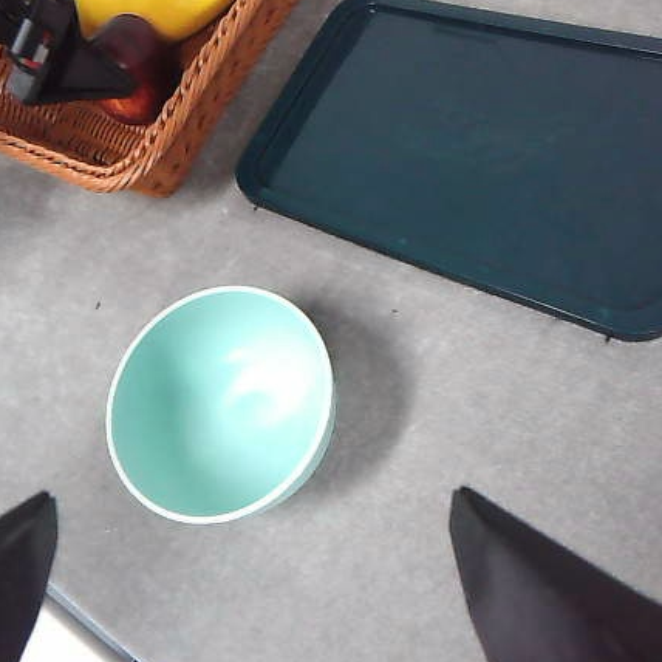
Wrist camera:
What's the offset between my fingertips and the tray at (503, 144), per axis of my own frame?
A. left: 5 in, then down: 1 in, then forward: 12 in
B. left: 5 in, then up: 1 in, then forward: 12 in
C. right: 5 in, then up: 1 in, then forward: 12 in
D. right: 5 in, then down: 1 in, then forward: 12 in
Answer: C
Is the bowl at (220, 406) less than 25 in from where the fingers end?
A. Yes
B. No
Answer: A
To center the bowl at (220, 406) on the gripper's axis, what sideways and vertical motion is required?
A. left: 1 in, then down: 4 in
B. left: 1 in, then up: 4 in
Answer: A
